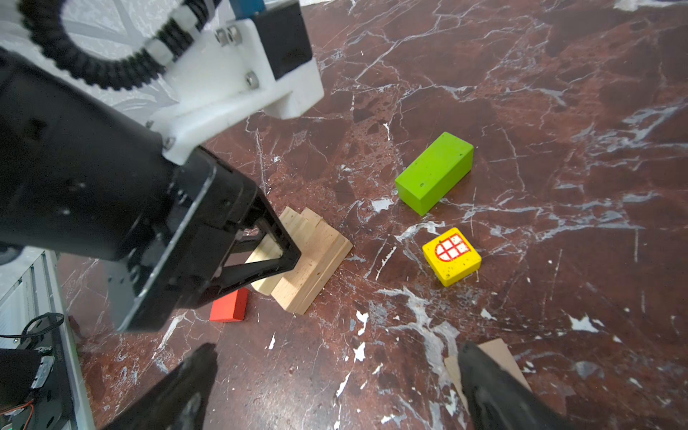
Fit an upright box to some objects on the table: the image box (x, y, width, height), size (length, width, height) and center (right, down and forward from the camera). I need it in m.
green rectangular block: [395, 132, 79, 84], [0.067, 0.031, 0.028], [0.080, -0.030, 0.217] m

